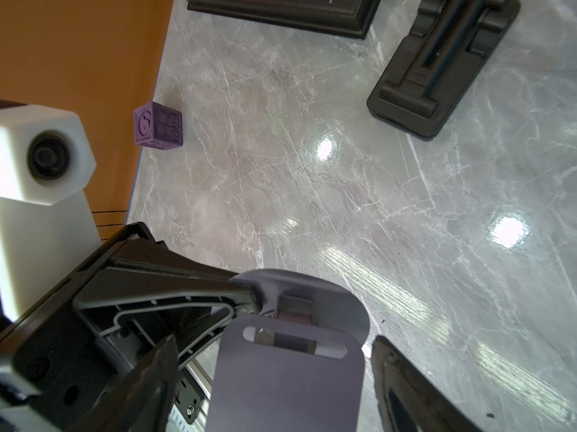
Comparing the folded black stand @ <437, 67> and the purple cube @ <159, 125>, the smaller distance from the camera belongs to the folded black stand.
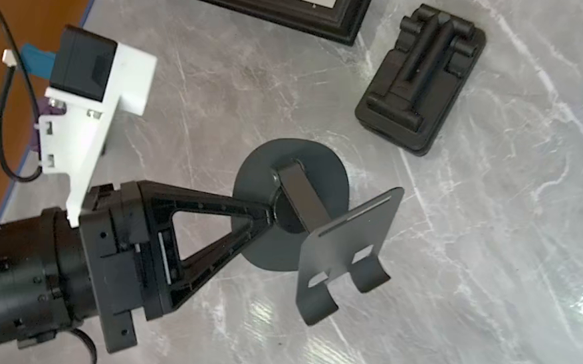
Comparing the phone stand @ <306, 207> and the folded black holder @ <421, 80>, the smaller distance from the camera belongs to the phone stand.
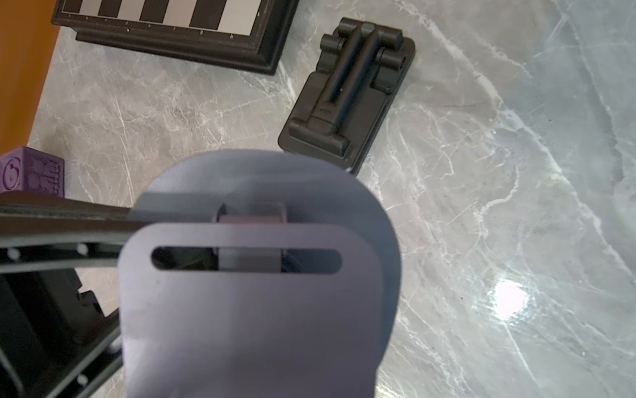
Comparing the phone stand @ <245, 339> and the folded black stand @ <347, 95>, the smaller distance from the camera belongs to the phone stand.
